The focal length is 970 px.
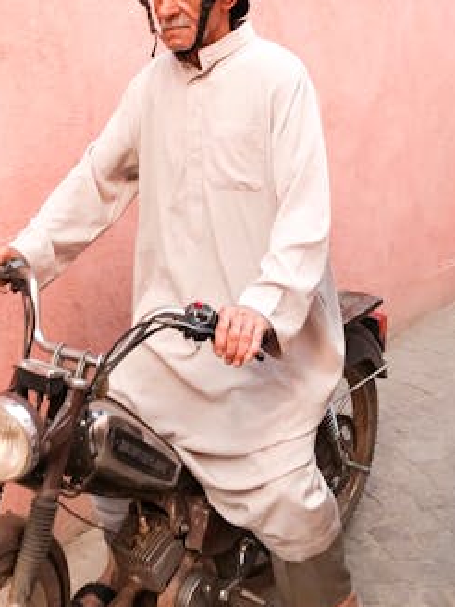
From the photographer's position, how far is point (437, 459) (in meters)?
4.15

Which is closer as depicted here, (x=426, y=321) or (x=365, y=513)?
(x=365, y=513)

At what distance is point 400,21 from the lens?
16.3ft

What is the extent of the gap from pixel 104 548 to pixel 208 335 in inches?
64.3

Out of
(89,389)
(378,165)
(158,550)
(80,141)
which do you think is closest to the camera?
(89,389)

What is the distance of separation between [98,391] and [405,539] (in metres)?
1.81

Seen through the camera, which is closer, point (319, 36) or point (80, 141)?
point (80, 141)

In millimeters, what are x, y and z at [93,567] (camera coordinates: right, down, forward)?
(-461, 894, 3406)

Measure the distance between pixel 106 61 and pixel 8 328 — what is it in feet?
3.08

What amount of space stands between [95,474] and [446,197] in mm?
3883

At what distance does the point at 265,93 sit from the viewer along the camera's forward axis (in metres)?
2.46

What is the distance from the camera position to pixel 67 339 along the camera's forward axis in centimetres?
326

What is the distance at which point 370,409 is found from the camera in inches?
143

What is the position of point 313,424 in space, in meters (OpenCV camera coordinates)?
(0.23, 0.33, 2.72)

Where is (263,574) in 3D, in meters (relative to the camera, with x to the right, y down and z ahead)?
(0.11, 0.84, 3.14)

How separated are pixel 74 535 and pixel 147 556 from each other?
0.98 metres

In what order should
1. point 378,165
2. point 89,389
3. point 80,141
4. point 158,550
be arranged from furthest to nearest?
point 378,165 > point 80,141 > point 158,550 > point 89,389

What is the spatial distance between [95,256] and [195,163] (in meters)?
0.85

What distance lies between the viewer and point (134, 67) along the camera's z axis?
328 cm

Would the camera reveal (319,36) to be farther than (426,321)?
No

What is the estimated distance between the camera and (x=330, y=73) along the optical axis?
14.8ft

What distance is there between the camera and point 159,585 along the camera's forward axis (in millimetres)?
2617

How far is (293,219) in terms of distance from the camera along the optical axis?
7.91 feet
